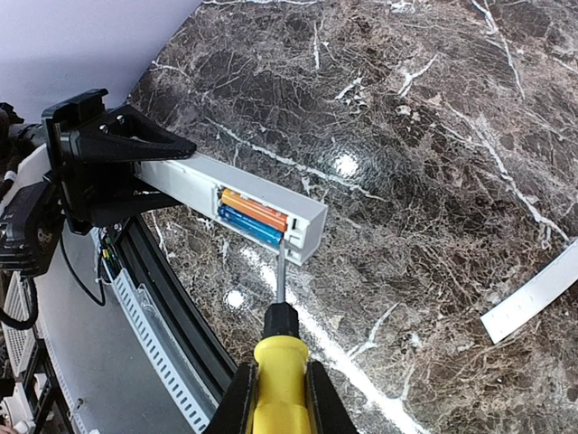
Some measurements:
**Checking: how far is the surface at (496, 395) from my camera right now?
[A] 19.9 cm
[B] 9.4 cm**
A

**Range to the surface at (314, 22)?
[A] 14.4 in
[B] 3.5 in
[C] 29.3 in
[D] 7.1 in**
A

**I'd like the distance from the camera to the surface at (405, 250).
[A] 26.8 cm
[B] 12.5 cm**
A

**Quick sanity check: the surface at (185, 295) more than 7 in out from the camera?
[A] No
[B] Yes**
B

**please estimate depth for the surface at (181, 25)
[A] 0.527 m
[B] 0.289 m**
A

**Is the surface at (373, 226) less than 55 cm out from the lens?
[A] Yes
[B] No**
A

